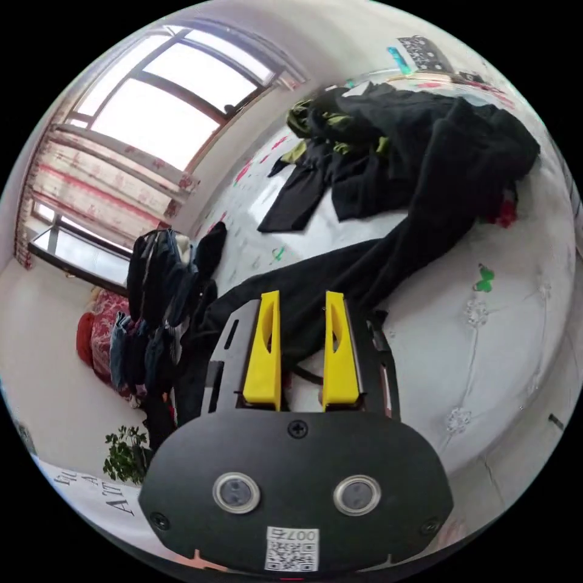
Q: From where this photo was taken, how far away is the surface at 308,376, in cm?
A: 25.2 cm
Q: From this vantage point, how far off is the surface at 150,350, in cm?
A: 71.7 cm
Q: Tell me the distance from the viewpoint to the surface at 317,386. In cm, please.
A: 24.4 cm
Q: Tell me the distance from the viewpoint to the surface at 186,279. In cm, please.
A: 67.4 cm
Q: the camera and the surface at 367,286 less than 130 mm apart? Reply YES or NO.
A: NO
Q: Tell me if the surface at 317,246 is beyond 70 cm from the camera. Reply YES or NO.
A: NO
